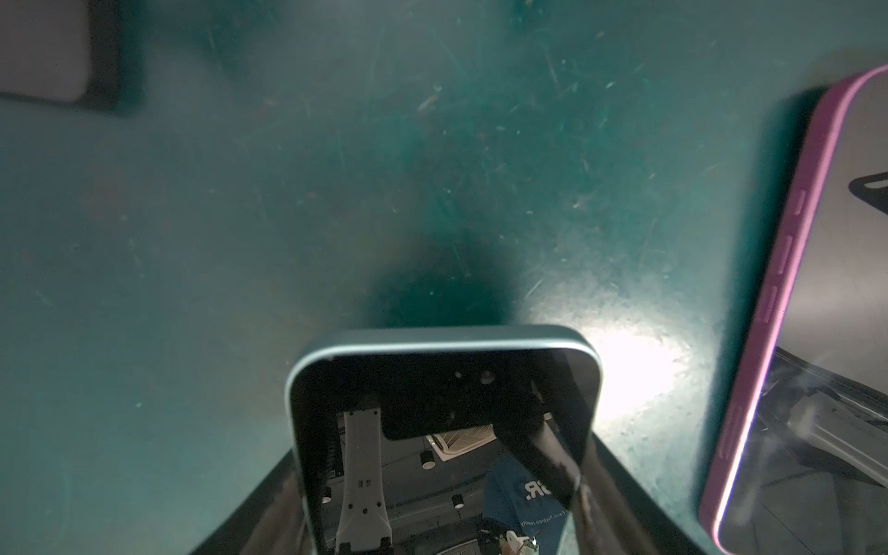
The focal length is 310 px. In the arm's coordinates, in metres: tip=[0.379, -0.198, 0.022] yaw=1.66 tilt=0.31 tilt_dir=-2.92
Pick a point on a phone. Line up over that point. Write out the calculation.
Phone: at (797, 482)
Where the gripper would land: (437, 413)
Gap right in the image ≈ 0.121 m
Gap up in the image ≈ -0.019 m
Image right, in the arm's axes = (cos(yaw), sin(yaw)) = (cos(1.66), sin(1.66)) = (-0.089, 0.996)
Image up, in the arm's axes = (-sin(yaw), cos(yaw)) = (-0.996, -0.089)
Move = gap right × image right + gap up × image up = 0.121 × (-0.089, 0.996) + (-0.019) × (-0.996, -0.089) = (0.008, 0.122) m
New position = tip + move = (0.379, -0.198) + (0.008, 0.122) = (0.387, -0.076) m
Length of the move = √(0.008² + 0.122²) = 0.122 m
Already lined up (within 0.02 m)? 0.122 ≥ 0.02, so no
